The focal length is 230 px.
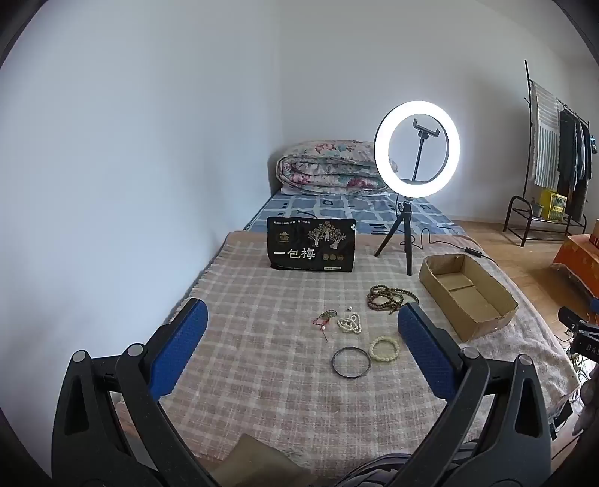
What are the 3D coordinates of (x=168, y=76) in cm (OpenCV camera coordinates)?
(-30.5, -37.0, 37.2)

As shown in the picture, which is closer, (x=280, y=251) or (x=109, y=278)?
(x=109, y=278)

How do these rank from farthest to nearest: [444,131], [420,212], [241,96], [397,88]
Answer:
[397,88] > [420,212] > [241,96] > [444,131]

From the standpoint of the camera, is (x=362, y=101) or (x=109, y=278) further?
(x=362, y=101)

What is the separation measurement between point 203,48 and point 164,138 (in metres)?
0.34

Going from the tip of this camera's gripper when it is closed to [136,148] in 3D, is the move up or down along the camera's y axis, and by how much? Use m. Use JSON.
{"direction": "up", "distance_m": 0.205}

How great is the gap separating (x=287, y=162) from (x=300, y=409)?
4.124 feet

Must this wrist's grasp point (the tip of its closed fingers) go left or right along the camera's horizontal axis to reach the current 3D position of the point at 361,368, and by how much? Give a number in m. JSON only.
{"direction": "right", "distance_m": 0.109}

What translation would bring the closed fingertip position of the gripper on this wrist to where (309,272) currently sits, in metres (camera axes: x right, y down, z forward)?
(0.026, 0.064, 0.498)

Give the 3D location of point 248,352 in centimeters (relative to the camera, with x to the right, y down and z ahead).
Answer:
(-9.6, 21.8, 38.5)

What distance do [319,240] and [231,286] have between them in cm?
26.1

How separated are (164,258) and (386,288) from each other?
1.769 feet

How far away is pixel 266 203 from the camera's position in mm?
1323

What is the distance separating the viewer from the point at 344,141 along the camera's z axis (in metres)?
1.42

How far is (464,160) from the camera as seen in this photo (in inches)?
62.97

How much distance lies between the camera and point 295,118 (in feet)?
5.40

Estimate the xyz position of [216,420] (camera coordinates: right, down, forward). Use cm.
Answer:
(-12.8, 28.4, 25.3)

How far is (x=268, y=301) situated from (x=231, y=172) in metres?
0.52

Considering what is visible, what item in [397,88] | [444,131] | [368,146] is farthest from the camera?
[397,88]

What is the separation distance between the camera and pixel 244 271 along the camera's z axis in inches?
24.88

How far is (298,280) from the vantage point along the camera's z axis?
59.7 cm

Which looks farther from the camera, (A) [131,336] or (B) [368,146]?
(B) [368,146]

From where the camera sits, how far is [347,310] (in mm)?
485

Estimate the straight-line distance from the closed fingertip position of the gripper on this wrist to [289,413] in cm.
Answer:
27.8

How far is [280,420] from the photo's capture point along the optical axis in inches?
10.35

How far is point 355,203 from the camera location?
1.26 m

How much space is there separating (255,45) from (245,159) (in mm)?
646
